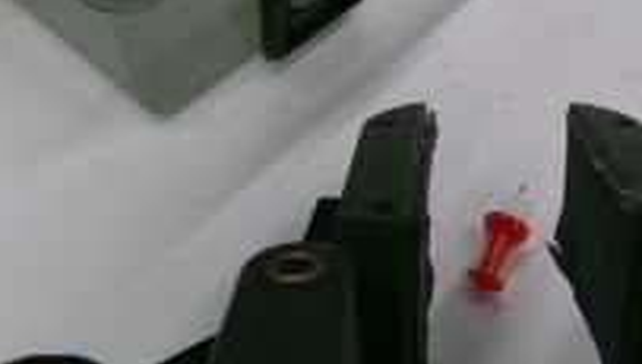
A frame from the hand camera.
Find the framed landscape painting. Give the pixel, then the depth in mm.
I can't find the framed landscape painting in this picture.
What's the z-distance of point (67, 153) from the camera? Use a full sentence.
Seen from the camera, point (67, 153) lies at a depth of 142 mm.
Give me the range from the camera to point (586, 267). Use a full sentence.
The photo places point (586, 267) at a depth of 88 mm.
